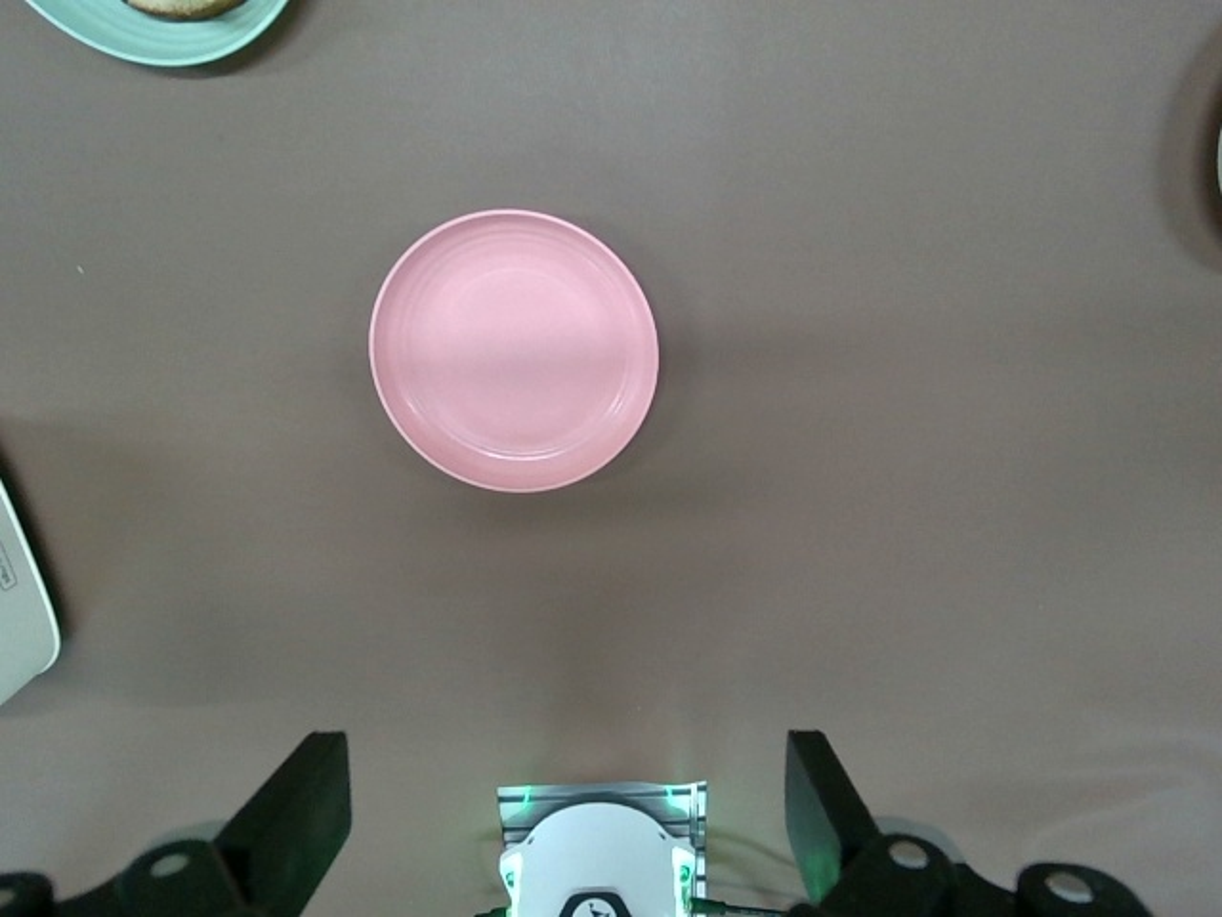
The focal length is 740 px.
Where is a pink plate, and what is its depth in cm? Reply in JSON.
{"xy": [510, 333], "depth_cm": 52.6}
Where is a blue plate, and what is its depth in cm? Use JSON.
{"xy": [134, 37], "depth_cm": 44.3}
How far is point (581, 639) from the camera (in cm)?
62.7
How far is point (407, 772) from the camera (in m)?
0.68
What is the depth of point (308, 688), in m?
0.64
